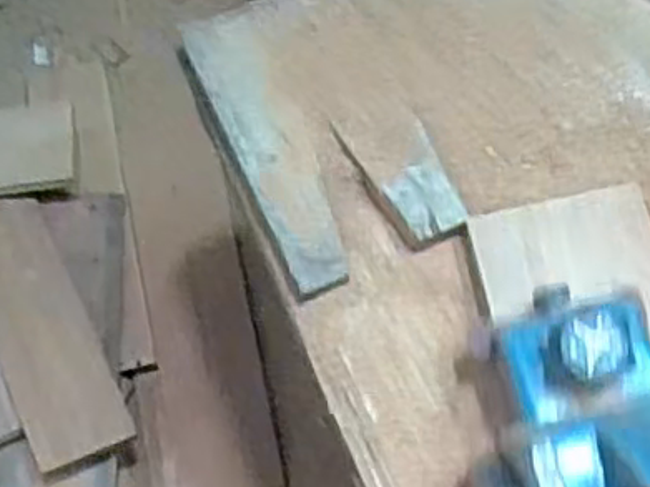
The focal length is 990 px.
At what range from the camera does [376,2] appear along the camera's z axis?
2.210 ft

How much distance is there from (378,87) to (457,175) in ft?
0.254

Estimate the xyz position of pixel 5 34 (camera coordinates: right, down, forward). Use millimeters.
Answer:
(-435, -286, 1354)

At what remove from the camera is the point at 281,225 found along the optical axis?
0.607 m

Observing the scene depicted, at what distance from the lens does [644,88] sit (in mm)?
655

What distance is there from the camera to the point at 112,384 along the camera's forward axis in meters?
1.092

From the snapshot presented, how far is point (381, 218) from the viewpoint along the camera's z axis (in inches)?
24.72

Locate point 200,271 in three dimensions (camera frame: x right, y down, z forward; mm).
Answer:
(-153, 35, 1216)

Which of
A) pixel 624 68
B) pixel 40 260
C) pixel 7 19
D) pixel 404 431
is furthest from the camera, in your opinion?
pixel 7 19

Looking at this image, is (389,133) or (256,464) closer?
(389,133)

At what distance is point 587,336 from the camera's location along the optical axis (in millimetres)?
493

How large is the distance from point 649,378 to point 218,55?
332mm

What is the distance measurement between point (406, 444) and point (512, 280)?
0.115m

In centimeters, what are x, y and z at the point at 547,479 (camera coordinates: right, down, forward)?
(10.4, 11.0, 46.2)

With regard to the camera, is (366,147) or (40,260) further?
(40,260)

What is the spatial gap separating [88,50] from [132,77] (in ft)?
0.266

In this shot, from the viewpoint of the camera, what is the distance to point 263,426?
1.157 metres

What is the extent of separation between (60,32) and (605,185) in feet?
3.076

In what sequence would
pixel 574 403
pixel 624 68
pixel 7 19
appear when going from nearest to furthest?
pixel 574 403 < pixel 624 68 < pixel 7 19

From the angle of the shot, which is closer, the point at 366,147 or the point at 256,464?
the point at 366,147

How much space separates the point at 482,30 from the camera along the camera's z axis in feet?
2.208

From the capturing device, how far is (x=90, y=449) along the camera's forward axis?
1.046m

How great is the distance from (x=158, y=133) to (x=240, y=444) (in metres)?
0.412
